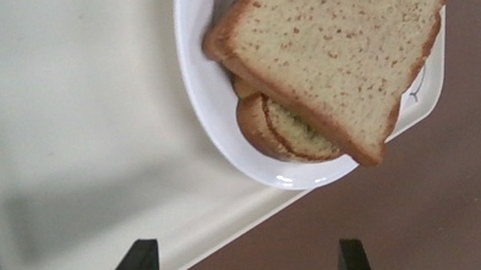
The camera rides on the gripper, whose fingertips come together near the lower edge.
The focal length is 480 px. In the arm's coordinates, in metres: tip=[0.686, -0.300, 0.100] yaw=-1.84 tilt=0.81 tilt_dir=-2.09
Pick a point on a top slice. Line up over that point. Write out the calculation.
Top slice: at (332, 33)
Going straight down, the gripper lands at: (110, 173)
Error right in the image ≈ 0.101 m
Error up in the image ≈ 0.061 m
Image right, in the arm's axes = (cos(yaw), sin(yaw)) = (cos(-1.84), sin(-1.84)) = (-0.266, -0.964)
Image up, in the arm's axes = (-sin(yaw), cos(yaw)) = (0.964, -0.266)
Move = error right · image right + error up · image up = 0.101 · (-0.266, -0.964) + 0.061 · (0.964, -0.266) = (0.032, -0.114) m
Goal = tip + move = (0.686, -0.300) + (0.032, -0.114) = (0.718, -0.414) m
Length of the move = √(0.032² + (-0.114)²) = 0.118 m
Lined up to begin with (within 0.02 m)? 0.118 ≥ 0.02, so no
